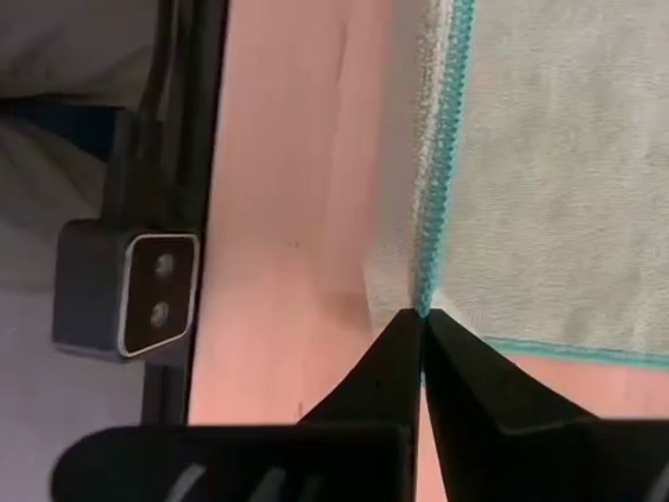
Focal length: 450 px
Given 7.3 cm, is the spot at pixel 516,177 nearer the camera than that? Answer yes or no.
No.
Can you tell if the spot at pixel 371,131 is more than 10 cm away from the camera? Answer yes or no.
Yes.
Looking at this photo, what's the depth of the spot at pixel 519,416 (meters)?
0.057 m.
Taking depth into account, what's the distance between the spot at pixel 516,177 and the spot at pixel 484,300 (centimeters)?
5.2 cm.
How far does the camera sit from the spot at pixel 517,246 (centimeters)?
17.9 cm.
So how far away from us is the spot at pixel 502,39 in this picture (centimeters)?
17.2 cm.
